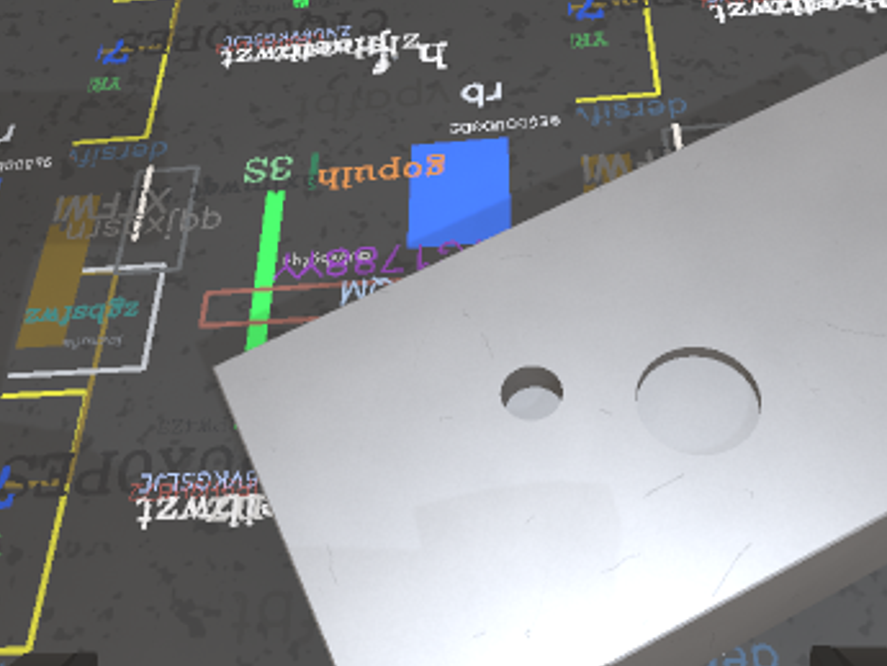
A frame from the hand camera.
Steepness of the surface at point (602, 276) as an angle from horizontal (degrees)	0°
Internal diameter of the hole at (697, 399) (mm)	24 millimeters
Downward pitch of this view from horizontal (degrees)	57°
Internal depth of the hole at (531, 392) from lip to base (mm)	9 millimeters
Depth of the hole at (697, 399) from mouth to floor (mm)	4 millimeters
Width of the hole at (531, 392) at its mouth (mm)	13 millimeters
